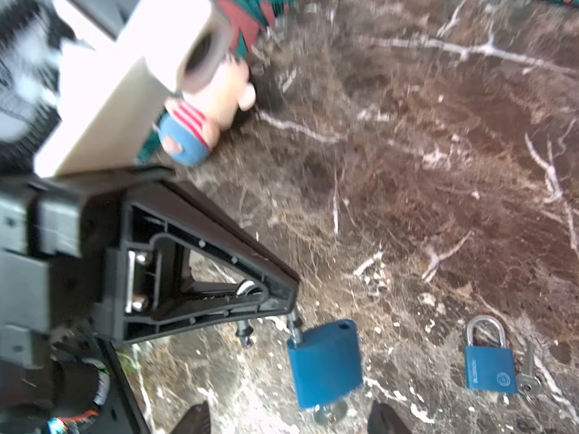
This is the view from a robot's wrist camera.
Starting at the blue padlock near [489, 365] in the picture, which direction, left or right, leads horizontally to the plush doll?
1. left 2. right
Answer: 1.
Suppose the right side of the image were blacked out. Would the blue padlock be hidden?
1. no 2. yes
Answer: 2.
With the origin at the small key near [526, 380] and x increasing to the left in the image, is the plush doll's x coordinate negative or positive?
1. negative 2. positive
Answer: 2.
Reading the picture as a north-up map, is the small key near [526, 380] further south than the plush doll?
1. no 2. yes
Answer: 2.
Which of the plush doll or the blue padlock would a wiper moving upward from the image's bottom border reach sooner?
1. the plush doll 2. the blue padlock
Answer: 2.
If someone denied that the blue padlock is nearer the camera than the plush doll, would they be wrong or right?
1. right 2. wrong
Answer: 2.
